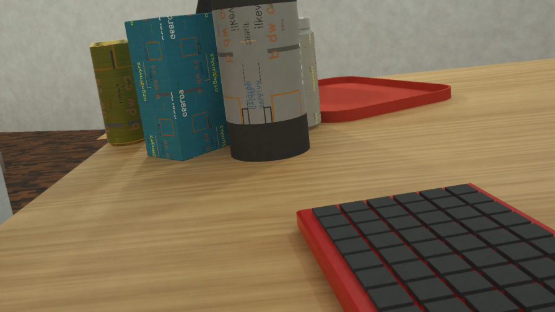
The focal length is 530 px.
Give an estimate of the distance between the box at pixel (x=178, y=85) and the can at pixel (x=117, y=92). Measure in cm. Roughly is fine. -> Around 14 cm, point to point.
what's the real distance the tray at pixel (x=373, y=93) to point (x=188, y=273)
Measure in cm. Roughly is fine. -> Just about 61 cm.
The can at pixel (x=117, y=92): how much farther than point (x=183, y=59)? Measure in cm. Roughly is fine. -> It's 10 cm farther away.
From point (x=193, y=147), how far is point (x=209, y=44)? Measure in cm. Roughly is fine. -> It comes to 12 cm.
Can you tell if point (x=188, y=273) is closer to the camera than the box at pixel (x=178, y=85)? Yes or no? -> Yes
